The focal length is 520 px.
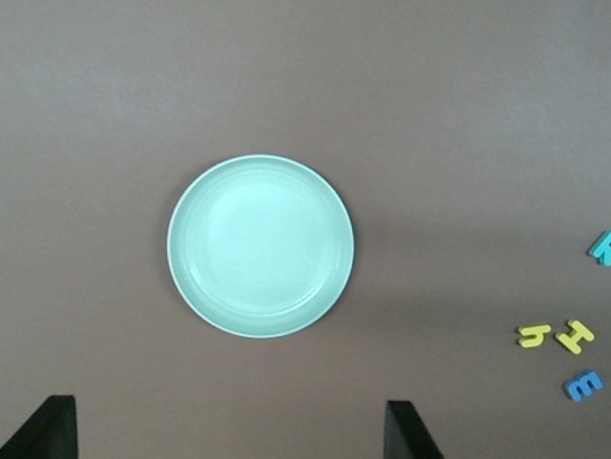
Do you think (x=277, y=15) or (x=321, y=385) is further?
(x=321, y=385)

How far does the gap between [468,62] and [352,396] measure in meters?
0.394

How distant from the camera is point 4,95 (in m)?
0.539

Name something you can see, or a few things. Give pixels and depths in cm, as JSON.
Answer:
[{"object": "green plate", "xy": [258, 245], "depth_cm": 58.0}]

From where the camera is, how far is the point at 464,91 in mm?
576

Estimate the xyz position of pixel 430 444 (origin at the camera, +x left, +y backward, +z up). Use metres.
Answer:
(-0.030, -0.127, -0.051)

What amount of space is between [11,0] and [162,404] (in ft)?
1.562

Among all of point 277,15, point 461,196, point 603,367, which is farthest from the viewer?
point 603,367

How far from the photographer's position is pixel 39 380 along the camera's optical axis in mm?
588

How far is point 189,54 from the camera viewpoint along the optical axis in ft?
1.798

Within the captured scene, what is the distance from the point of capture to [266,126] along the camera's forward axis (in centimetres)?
56.5

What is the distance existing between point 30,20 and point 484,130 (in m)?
0.502

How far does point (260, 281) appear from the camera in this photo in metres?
0.586

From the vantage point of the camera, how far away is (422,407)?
62.6 cm

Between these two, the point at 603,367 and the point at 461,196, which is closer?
the point at 461,196

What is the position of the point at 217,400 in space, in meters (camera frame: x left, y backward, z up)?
(0.103, -0.607, -0.200)

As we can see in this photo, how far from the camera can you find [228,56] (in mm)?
551

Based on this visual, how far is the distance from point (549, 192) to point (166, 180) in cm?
42.4
